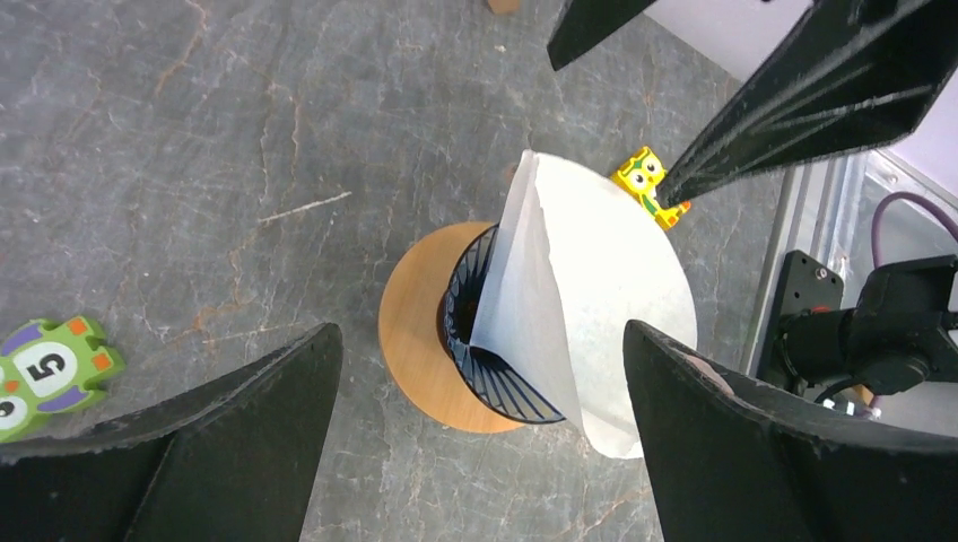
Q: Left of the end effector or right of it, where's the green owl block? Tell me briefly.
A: It's left for the green owl block.
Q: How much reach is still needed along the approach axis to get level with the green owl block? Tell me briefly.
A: Around 0.056 m forward.
